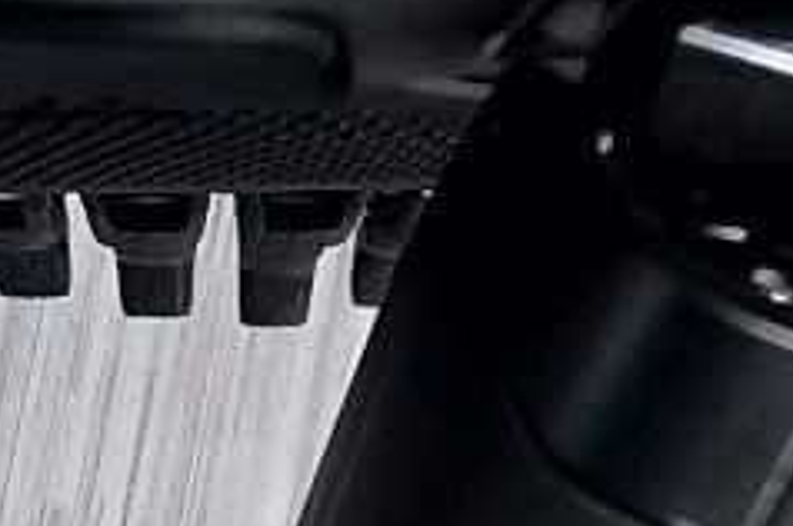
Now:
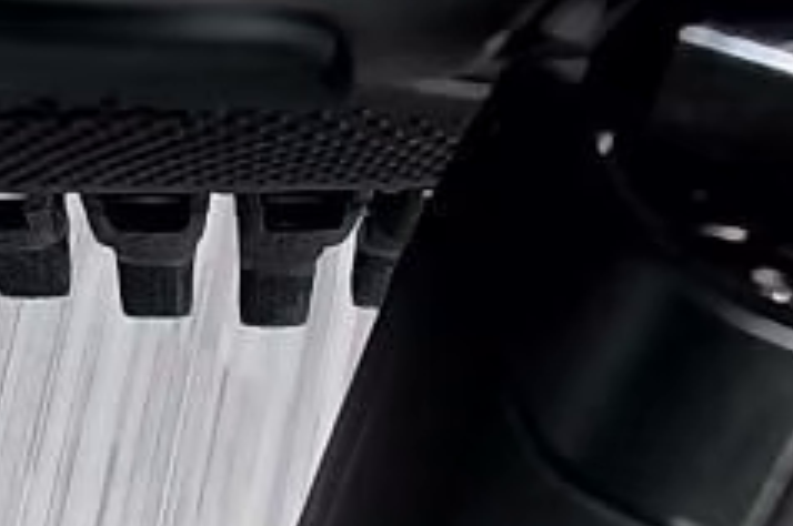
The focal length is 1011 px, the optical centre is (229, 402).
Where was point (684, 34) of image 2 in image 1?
on the gripper
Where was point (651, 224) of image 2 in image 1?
on the gripper
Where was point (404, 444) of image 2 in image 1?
on the gripper
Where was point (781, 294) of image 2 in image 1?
on the gripper
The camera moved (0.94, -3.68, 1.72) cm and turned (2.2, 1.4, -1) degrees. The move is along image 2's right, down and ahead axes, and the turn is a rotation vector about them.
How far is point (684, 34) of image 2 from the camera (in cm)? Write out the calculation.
Same point in image 1: it moves with the camera, so can't triangulate
Depth by eye ~ 5.2 cm
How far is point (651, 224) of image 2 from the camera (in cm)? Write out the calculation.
Same point in image 1: it moves with the camera, so can't triangulate
Depth by eye ~ 5.2 cm
